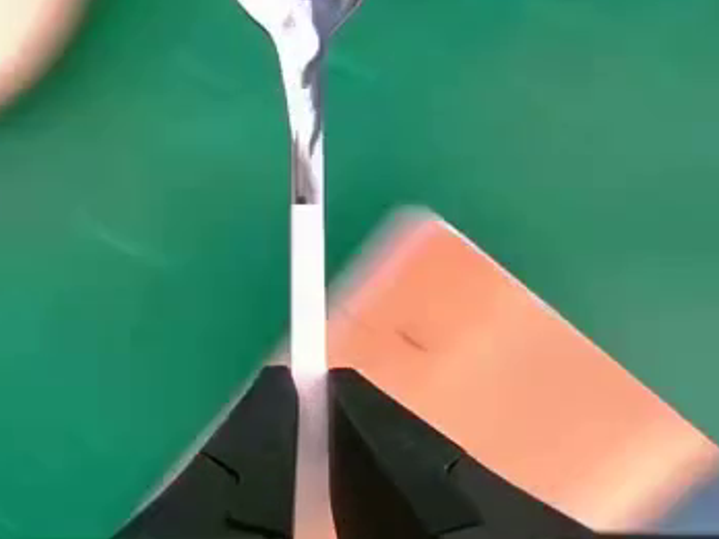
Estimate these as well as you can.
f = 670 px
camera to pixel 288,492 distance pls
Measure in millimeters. About 66 millimeters.
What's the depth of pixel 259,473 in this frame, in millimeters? About 69 millimeters.
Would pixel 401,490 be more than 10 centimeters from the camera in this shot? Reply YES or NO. NO.
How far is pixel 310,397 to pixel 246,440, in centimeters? About 2.7 centimeters.
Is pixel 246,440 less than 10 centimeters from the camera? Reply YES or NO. YES.
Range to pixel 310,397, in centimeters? About 10.3 centimeters.
